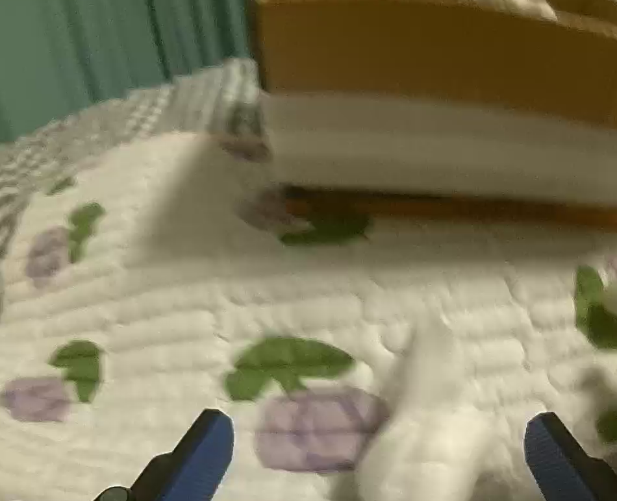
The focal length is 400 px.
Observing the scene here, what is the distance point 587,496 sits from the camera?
0.182ft

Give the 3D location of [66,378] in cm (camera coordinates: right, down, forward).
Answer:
(-12.0, 5.6, 16.2)

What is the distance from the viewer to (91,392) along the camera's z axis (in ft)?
0.51

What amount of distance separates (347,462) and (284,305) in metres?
0.07

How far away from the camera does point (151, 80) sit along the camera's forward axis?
67.39 inches

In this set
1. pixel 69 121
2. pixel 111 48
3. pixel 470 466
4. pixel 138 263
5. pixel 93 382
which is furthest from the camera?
pixel 111 48

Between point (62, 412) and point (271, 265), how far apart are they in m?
0.12

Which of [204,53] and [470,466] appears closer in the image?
[470,466]

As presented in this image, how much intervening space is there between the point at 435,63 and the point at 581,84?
0.192 ft

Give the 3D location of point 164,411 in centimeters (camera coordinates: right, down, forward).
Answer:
(-5.9, 6.1, 14.3)

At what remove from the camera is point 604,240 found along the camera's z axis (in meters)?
0.17

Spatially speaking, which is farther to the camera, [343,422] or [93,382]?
[93,382]

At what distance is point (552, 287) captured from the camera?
154 mm

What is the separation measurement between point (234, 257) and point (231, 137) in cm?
12.0

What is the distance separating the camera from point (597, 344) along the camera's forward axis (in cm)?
13.1

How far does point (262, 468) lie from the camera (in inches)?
4.77

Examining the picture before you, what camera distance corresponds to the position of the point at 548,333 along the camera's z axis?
14.0 cm

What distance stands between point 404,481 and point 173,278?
140 mm

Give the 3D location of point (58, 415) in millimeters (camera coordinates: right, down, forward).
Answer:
(-116, 67, 144)

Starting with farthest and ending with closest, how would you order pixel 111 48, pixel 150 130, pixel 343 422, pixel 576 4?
1. pixel 111 48
2. pixel 150 130
3. pixel 576 4
4. pixel 343 422

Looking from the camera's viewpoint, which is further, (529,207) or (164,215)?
(164,215)

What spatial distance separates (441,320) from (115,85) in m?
1.67

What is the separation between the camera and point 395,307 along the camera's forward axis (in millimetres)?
160
